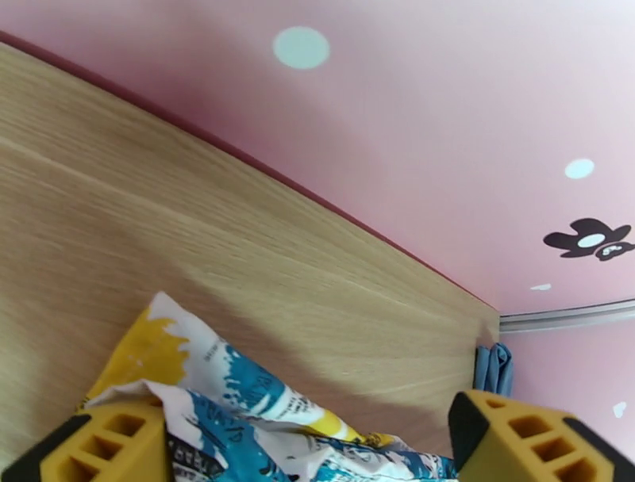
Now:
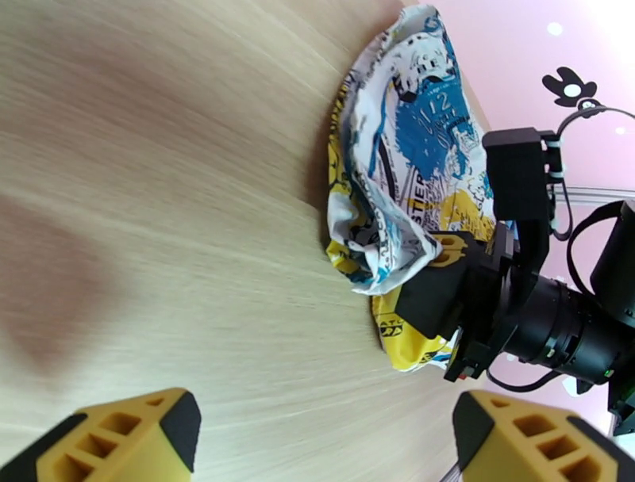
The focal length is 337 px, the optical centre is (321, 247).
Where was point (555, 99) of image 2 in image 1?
[562, 253]
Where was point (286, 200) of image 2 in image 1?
out of view
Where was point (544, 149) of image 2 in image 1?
moved
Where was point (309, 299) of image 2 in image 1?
out of view
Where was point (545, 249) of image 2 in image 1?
moved
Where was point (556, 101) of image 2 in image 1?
[563, 255]
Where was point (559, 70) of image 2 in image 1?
[574, 225]
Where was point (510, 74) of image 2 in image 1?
[489, 243]
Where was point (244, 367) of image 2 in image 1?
out of view
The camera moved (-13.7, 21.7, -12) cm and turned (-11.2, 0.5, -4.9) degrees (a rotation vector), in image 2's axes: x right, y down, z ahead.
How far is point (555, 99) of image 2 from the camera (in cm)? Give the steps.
In image 1: (562, 253)
Lens distortion: too large to triangulate
Estimated depth ≈ 39.6 cm
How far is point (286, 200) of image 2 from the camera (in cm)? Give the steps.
In image 1: out of view, so can't triangulate
Estimated depth ≈ 17.3 cm
